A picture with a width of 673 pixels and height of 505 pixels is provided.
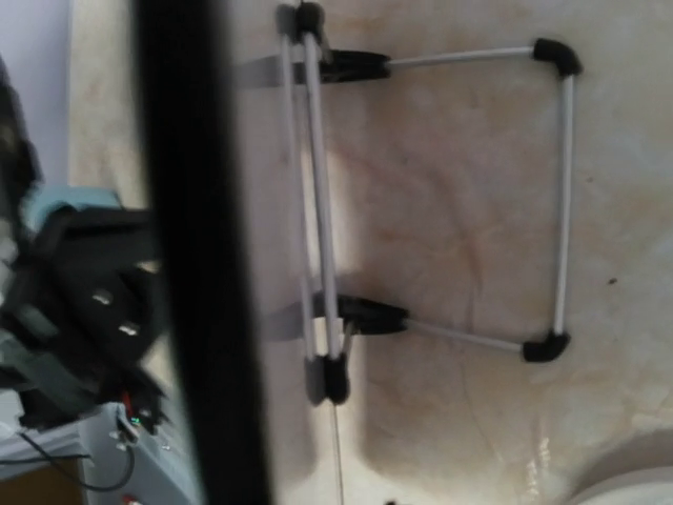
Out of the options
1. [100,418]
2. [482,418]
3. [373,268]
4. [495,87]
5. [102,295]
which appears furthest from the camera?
[100,418]

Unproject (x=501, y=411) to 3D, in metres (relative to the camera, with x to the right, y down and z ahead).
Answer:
(0.095, 0.089, 0.287)

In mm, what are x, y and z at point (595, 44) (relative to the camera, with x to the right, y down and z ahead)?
(121, -95, 221)

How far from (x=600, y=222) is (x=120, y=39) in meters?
0.516

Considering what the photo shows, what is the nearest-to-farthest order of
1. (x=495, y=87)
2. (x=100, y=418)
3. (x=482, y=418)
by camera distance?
(x=495, y=87)
(x=482, y=418)
(x=100, y=418)

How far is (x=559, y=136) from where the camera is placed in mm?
242

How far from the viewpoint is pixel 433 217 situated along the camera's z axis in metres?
0.300

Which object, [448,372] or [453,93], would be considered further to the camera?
[448,372]

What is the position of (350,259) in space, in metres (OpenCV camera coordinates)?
(0.013, 0.004, 0.350)

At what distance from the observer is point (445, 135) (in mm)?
286

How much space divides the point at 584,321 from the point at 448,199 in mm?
97

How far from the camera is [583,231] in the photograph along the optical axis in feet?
0.791

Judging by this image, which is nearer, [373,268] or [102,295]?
[102,295]

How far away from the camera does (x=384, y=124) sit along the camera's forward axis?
0.314 m

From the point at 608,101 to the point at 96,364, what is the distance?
26.3cm

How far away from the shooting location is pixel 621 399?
0.778 ft

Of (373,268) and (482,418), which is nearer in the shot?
(482,418)

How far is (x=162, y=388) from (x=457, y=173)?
0.444 m

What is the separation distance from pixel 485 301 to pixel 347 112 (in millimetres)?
144

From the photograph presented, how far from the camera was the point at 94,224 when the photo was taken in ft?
0.791

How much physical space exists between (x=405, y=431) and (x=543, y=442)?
0.097 meters

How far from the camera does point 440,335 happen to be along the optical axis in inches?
12.18

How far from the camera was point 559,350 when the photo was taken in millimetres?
257
